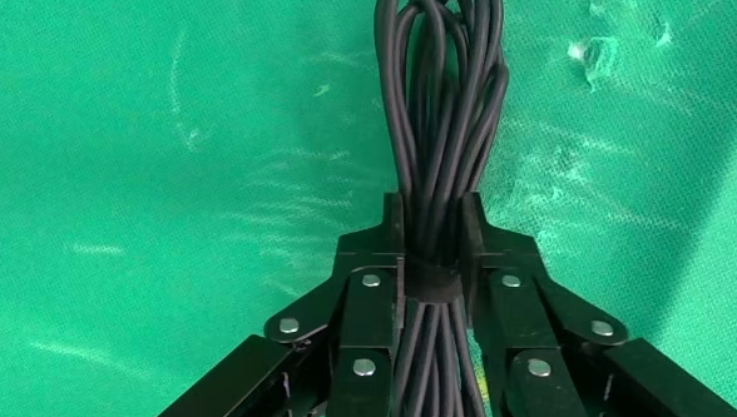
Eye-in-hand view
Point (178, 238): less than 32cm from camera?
Yes.
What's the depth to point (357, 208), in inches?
Point (357, 208) sits about 7.4in away.
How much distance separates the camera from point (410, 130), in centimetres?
15.9cm, roughly.
